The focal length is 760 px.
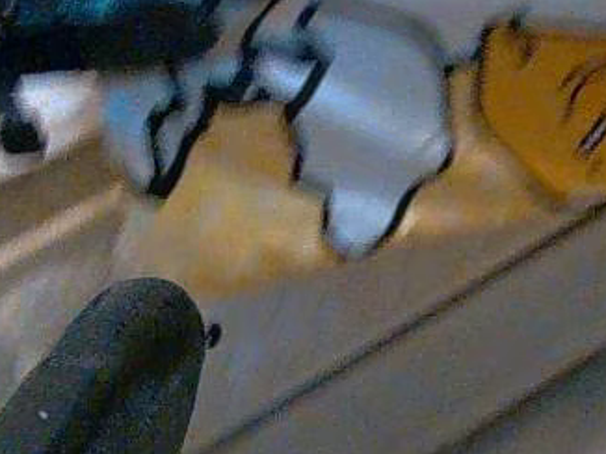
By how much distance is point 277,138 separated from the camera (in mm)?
344

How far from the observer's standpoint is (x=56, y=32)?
0.27 m

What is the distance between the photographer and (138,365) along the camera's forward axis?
0.08 m

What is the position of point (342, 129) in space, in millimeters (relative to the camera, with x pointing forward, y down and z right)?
(349, -44, 19)

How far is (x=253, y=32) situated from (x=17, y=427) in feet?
0.85

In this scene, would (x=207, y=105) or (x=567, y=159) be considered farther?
(x=567, y=159)

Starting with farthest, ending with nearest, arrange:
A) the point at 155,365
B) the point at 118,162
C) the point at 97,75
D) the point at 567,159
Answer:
the point at 567,159
the point at 118,162
the point at 97,75
the point at 155,365

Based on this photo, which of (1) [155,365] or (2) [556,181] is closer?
(1) [155,365]

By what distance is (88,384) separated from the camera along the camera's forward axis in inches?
2.95

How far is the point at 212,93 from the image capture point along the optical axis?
0.32 m

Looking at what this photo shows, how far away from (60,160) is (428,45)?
0.17 metres

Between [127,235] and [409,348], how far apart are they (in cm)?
24.6

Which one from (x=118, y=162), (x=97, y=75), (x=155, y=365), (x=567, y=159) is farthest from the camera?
(x=567, y=159)

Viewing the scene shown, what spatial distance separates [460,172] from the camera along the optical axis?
38.4cm

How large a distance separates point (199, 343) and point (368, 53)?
9.69 inches

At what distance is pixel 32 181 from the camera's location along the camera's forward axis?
1.126 feet

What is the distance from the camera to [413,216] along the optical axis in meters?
0.39

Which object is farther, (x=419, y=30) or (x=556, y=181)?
(x=556, y=181)

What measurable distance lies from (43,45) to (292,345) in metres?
0.25

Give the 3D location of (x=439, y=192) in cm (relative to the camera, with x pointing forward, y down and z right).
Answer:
(38.7, -1.7, 7.0)

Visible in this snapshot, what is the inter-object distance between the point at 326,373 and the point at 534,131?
0.22m

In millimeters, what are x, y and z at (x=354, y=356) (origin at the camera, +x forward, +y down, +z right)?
(508, 88, 35)

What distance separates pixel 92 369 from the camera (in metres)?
0.08
